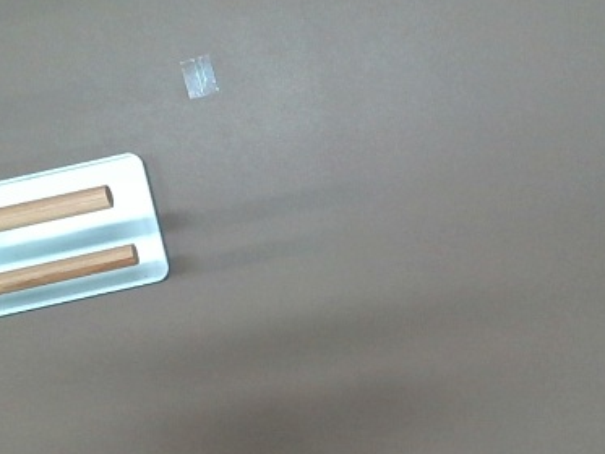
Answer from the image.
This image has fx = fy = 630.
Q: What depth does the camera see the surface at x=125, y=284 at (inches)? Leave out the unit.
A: 20.4
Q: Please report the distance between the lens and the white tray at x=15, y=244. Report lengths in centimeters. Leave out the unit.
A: 51.2
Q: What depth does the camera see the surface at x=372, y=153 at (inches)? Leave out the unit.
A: 20.7
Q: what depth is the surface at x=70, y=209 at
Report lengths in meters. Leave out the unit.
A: 0.390
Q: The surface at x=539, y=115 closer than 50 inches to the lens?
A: Yes.
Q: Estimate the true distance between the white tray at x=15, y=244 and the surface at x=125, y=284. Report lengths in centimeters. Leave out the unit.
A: 9.4
